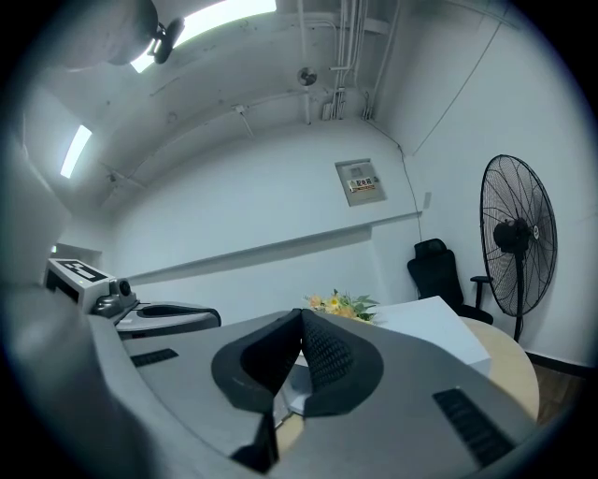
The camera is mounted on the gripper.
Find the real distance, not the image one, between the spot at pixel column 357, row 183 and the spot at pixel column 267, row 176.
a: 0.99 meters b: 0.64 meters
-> a
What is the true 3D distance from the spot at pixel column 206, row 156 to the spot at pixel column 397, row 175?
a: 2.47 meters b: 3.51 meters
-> a
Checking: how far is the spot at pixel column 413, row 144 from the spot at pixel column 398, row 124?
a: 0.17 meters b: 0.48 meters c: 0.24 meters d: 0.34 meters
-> d
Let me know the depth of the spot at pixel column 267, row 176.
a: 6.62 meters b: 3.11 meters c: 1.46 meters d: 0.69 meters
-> c
